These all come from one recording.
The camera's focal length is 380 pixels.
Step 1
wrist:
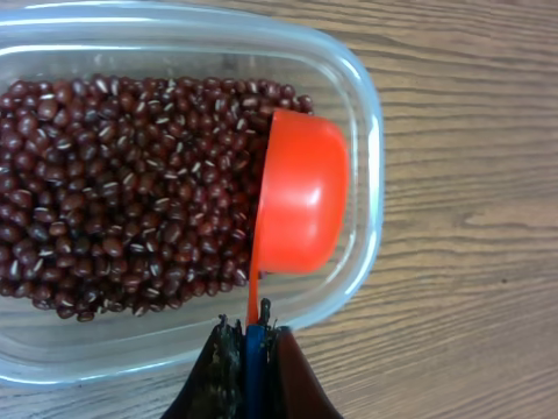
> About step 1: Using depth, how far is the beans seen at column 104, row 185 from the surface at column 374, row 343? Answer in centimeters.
21.6
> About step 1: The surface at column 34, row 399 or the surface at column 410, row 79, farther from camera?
surface at column 410, row 79
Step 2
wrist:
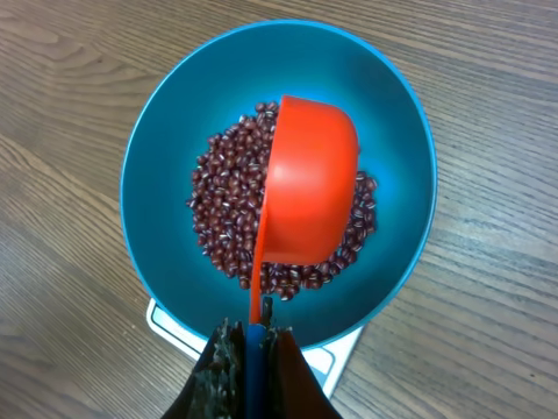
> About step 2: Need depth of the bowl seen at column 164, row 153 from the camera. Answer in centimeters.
23.5
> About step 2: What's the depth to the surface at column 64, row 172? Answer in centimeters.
36.3
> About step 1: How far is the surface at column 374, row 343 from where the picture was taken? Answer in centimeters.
27.2
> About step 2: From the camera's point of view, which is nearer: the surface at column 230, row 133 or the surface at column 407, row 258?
surface at column 407, row 258
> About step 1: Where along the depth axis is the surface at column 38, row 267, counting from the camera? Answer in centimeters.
13.0
